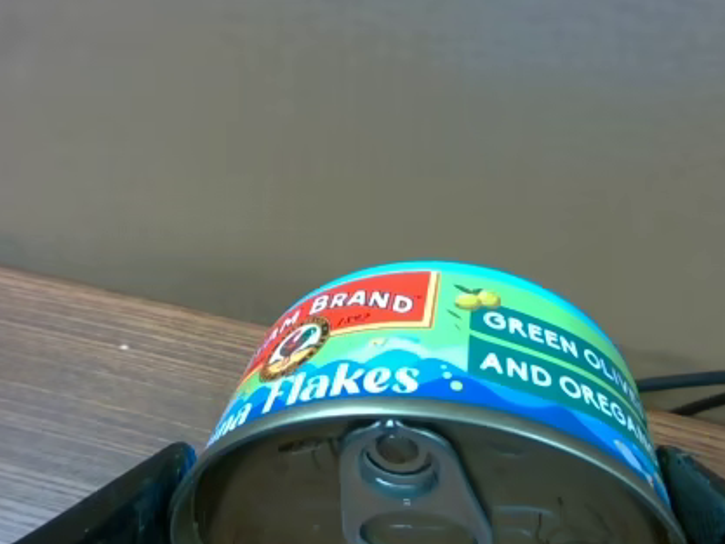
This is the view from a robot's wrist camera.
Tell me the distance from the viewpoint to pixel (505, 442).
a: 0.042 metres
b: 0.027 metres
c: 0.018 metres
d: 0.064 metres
d

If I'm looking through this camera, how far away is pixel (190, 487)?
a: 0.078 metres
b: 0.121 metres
a

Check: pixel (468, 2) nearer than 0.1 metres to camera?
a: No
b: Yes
a

